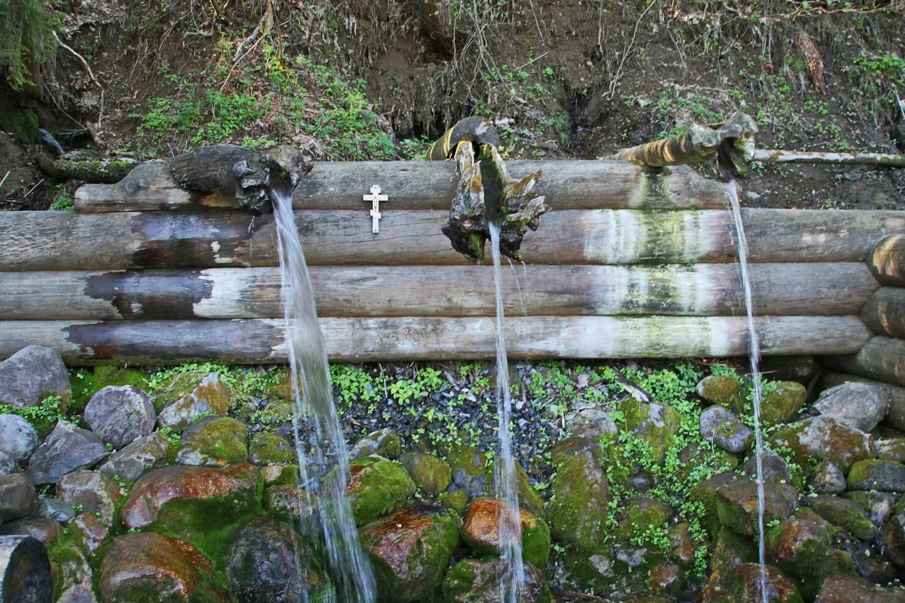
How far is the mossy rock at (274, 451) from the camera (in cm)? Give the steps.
Edges: (248, 450), (294, 450)
Physical size: about 33.0 cm
Size in the image = 294 - 248 = 46 px
Focal length: about 800 px
Depth = focal length * physical size / size in the image = 800 * 33.0 / 46 = 573.9 cm
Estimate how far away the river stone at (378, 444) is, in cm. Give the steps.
Edges: (349, 450), (401, 450)
Physical size: about 38.3 cm
Size in the image = 401 - 349 = 52 px
Depth = focal length * physical size / size in the image = 800 * 38.3 / 52 = 589.2 cm
